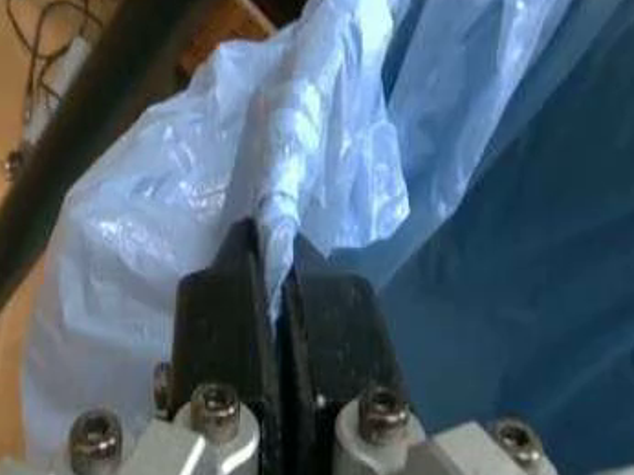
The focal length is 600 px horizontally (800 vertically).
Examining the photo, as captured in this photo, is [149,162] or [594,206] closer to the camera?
[149,162]

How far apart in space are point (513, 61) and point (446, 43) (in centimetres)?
2.0

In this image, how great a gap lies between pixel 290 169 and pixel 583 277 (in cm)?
14.9

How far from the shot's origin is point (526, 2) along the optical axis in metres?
0.171

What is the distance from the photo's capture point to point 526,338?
24.1cm

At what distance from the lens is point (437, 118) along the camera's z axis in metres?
0.187

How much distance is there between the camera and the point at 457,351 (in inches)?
9.68

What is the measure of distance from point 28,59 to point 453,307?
3.364 feet

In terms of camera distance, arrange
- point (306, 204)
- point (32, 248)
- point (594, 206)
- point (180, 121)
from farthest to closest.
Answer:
point (32, 248), point (594, 206), point (180, 121), point (306, 204)

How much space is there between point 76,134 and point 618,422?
0.335 metres

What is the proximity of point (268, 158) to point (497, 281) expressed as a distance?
0.140 meters

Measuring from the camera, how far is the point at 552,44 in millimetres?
189

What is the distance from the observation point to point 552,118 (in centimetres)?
20.6

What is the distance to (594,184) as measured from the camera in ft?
0.705

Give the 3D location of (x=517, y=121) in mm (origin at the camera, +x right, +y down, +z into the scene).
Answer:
(62, -27, 200)

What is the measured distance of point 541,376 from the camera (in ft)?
0.799

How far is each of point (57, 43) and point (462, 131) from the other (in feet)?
3.615

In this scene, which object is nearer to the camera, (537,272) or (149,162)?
(149,162)

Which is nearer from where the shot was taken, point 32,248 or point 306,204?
point 306,204

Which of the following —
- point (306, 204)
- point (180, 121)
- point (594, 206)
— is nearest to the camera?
point (306, 204)

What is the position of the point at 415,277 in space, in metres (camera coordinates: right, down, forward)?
(0.036, 0.012, 0.235)

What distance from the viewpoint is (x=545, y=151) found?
21.2 cm

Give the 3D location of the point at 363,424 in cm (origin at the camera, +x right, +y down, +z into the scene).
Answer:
(0.6, 2.0, 8.6)
